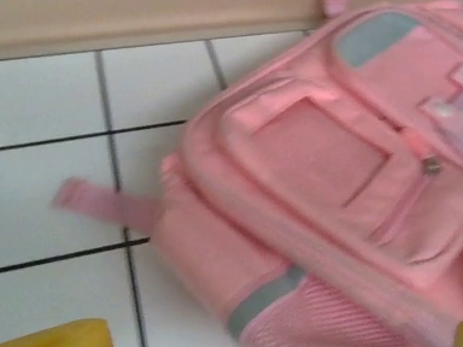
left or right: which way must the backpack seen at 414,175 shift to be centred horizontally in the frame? left
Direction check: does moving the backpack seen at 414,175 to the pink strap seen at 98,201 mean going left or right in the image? left
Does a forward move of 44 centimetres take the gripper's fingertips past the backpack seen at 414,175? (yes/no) yes
